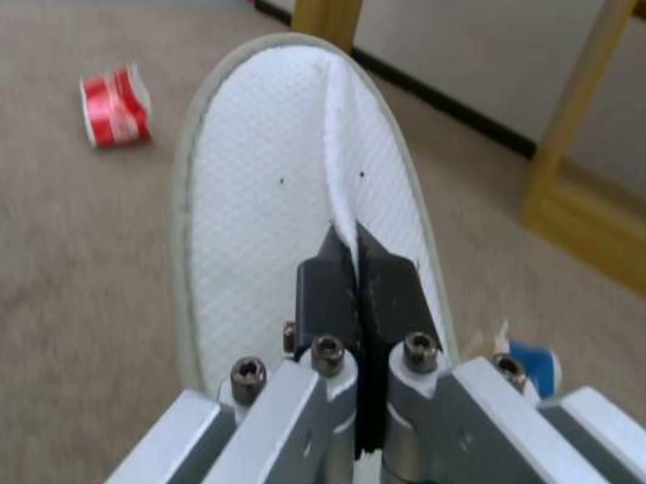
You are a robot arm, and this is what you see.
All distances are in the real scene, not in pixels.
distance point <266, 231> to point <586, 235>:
95.5 cm
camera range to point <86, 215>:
47.6 cm
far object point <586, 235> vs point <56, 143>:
point <586, 235>
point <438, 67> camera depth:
151.7 cm
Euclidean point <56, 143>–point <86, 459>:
41.5 cm
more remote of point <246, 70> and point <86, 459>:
point <86, 459>
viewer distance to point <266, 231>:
14.2 cm
